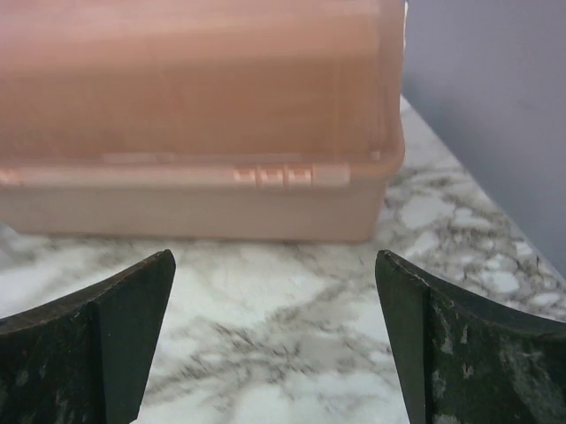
Farther one, point (388, 372) or point (438, 102)?
point (438, 102)

Okay, point (279, 253) versus point (133, 119): which one's closer to the camera?
point (133, 119)

depth of point (364, 291)
30.6 cm

What's the range from the camera to point (487, 384)?
6.6 cm

For this image, determine the depth of point (350, 283).
31.3 cm

